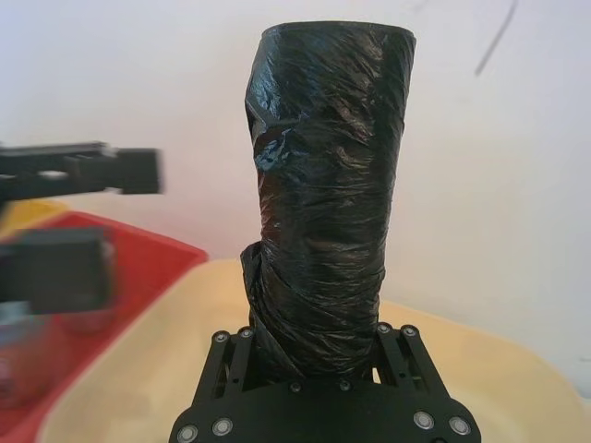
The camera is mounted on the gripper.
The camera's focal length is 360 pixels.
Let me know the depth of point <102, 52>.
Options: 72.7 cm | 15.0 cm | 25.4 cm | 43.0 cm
43.0 cm
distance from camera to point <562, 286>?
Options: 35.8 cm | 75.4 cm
35.8 cm
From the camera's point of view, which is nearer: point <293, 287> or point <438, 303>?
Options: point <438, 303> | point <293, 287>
point <293, 287>
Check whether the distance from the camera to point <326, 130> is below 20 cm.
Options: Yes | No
Yes
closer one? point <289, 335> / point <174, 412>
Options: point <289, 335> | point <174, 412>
point <289, 335>
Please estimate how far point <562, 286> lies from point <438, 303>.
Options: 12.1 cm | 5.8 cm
12.1 cm
